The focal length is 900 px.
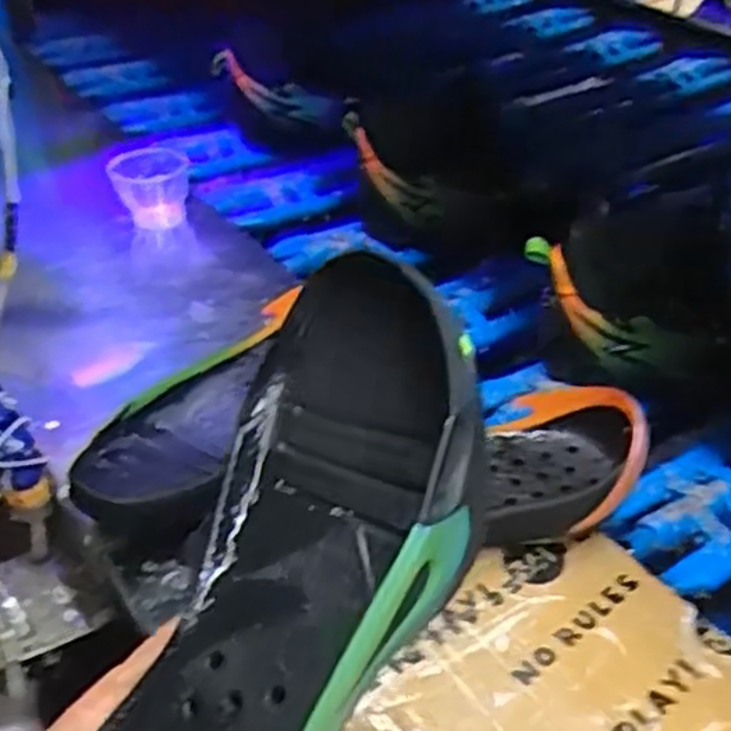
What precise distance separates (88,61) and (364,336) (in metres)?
1.083

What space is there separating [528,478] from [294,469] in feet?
0.683

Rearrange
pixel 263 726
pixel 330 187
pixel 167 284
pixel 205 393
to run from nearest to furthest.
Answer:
1. pixel 263 726
2. pixel 205 393
3. pixel 167 284
4. pixel 330 187

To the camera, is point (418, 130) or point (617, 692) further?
point (418, 130)

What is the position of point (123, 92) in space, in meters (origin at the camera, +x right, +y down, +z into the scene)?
(-0.304, -0.342, 1.221)

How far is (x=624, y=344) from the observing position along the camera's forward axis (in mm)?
644

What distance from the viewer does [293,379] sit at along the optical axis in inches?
13.98

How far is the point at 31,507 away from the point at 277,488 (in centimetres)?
27.5

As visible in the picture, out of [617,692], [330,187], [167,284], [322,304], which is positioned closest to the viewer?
[322,304]

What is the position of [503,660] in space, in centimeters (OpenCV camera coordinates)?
(6.9, 14.8, 43.3)

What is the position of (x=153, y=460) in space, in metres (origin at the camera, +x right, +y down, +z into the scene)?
(-0.127, 0.058, 0.552)

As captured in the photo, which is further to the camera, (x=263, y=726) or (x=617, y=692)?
(x=617, y=692)

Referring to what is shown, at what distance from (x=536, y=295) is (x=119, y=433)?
0.398 meters

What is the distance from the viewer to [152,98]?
3.841ft

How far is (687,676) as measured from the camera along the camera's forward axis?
41.7 cm

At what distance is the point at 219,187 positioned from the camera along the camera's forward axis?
981 millimetres

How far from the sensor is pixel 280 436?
0.350m

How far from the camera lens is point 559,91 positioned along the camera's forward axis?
125.1cm

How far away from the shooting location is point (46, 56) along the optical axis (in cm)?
130.9

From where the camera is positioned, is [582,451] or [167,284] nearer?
[582,451]

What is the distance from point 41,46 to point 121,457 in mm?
939

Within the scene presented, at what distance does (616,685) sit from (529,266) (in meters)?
0.462

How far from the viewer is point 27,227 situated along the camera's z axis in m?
0.816
